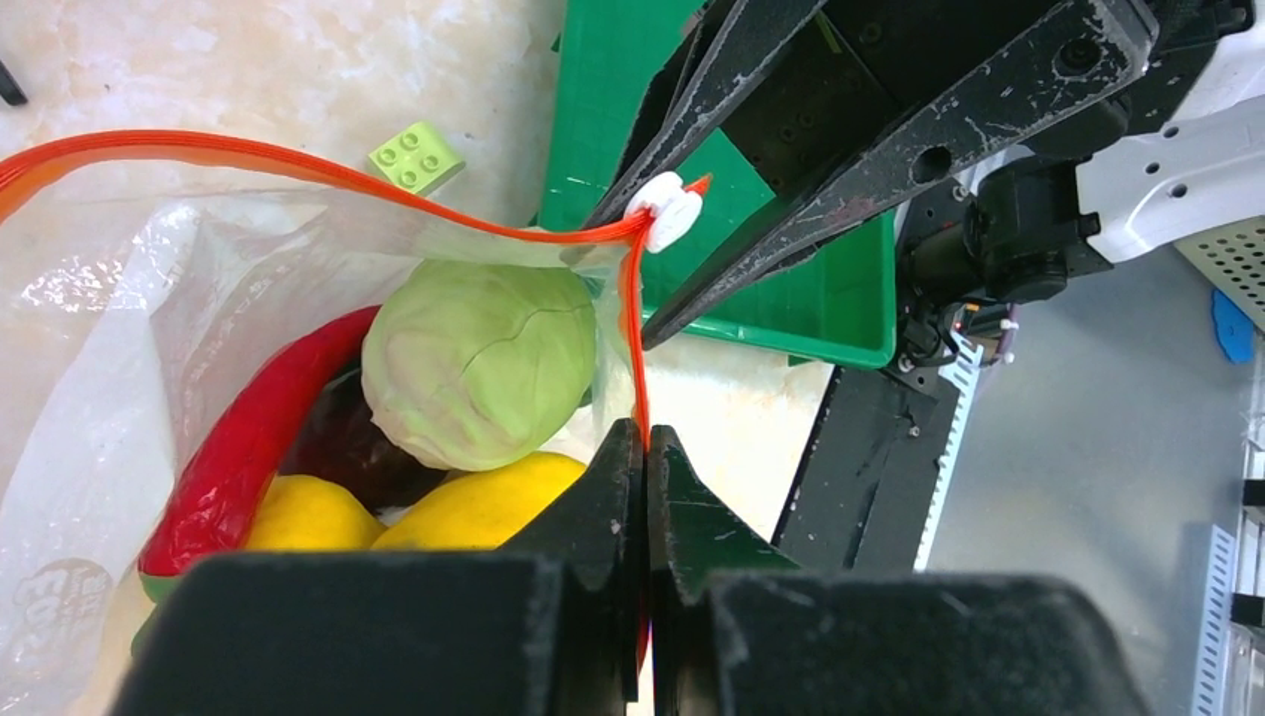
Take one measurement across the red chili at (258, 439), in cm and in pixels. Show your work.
Actual span ~ 2.4 cm
Edge pixels: (221, 417), (284, 455)
Span in pixels = sqrt((284 - 221)**2 + (455 - 417)**2) = 74 px
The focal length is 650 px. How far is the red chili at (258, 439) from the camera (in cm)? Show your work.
Distance = focal length * actual span / span in pixels = 650 * 2.4 / 74 = 21.1 cm
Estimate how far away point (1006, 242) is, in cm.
41.6
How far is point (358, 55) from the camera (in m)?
0.379
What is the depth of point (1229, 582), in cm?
63.9
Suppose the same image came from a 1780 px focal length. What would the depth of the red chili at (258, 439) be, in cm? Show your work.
Distance = focal length * actual span / span in pixels = 1780 * 2.4 / 74 = 57.7 cm
